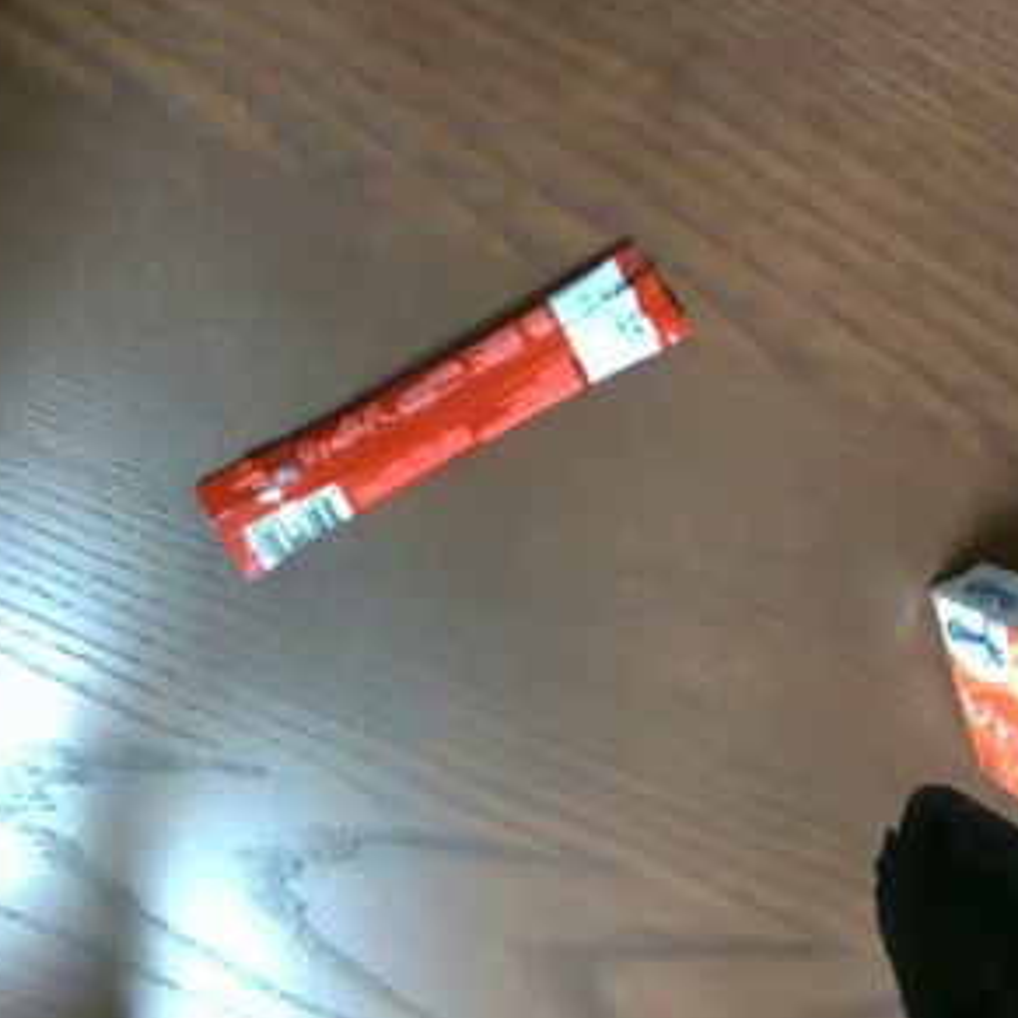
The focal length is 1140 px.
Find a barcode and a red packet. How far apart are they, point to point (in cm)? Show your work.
Barcode: at (278, 533), depth ≈ 35.7 cm
Red packet: at (606, 320), depth ≈ 35.4 cm
Difference across the image ≈ 12.2 cm
Depth difference = 35.7 - 35.4 = 0.3 cm
Distance = √(difference across the image² + depth difference²) = √(12.2² + 0.3²) = 12.2 cm
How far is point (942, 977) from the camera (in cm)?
8.5
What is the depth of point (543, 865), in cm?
39.4
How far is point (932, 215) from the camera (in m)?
0.367
